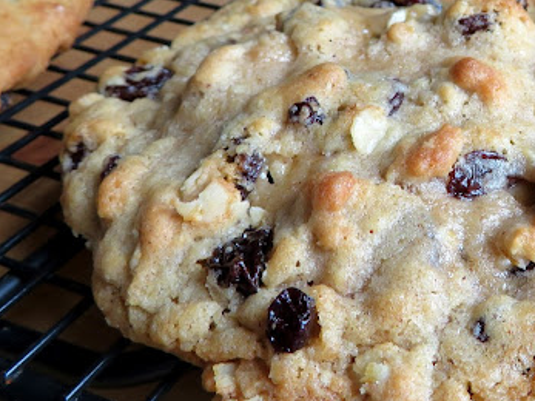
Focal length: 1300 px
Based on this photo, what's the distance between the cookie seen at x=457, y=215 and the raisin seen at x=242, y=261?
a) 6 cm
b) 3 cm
b)
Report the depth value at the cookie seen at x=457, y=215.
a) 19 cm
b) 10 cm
a)
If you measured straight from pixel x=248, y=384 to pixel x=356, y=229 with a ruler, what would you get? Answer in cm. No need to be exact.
3 cm.
